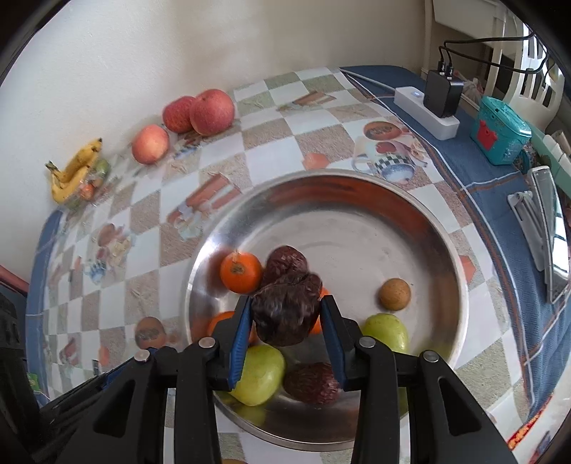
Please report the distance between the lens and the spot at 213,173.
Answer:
approx. 255 millimeters
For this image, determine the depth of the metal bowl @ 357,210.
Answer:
approx. 195 millimeters
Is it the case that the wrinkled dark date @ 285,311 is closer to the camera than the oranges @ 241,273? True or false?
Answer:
true
